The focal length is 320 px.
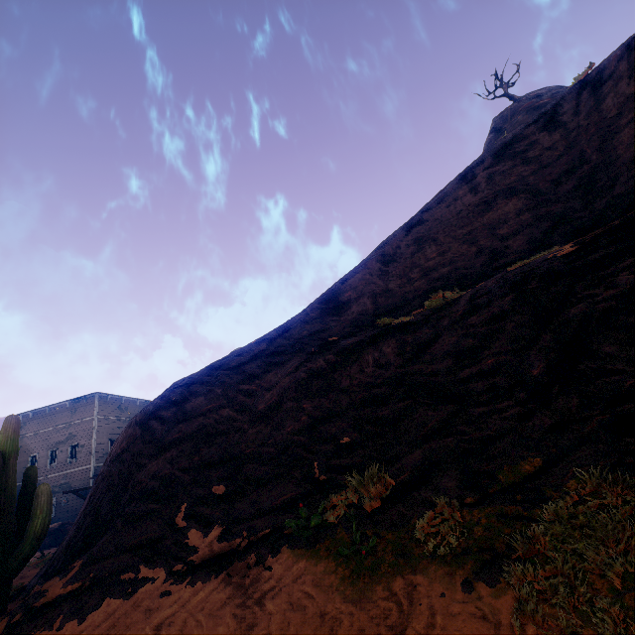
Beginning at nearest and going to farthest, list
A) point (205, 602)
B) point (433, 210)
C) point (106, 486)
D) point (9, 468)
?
point (205, 602) → point (9, 468) → point (106, 486) → point (433, 210)

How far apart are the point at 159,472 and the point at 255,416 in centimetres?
275

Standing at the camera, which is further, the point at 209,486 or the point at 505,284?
the point at 505,284

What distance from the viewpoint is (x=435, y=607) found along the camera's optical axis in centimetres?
297

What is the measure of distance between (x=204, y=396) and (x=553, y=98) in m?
24.2

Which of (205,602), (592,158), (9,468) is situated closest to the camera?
(205,602)

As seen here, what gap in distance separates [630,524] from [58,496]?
118 ft

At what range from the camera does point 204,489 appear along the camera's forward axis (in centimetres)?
716

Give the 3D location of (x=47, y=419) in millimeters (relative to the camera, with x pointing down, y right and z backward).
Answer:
(9304, -24735, -29047)

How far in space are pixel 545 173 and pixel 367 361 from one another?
374 inches

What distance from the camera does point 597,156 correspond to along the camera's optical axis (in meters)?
9.83

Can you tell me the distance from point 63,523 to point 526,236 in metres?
31.1

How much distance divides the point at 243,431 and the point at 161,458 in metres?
2.43

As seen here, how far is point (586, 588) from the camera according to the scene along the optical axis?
259cm

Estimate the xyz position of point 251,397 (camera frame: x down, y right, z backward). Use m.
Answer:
(2.48, -2.05, -9.85)

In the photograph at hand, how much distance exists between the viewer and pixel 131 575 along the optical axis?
541 centimetres

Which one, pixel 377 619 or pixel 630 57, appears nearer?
pixel 377 619

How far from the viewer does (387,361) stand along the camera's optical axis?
27.0ft

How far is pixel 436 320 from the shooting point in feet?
27.5

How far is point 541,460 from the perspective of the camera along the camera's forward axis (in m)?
4.17

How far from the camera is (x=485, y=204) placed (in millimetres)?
12016

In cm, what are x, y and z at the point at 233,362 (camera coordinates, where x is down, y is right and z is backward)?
(176, -327, -1237)

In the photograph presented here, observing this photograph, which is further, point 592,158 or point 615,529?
point 592,158
